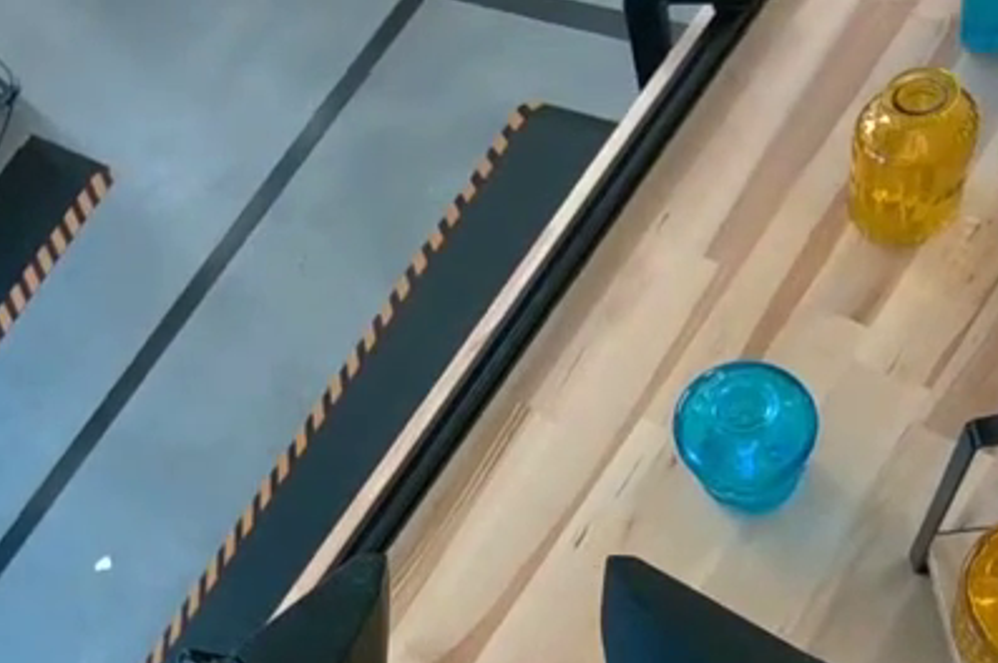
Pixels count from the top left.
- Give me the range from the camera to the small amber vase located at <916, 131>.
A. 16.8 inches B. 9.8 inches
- A. 16.8 inches
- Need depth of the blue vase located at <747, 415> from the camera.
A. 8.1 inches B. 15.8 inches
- B. 15.8 inches
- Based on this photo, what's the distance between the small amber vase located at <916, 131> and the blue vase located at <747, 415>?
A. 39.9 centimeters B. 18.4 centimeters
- B. 18.4 centimeters
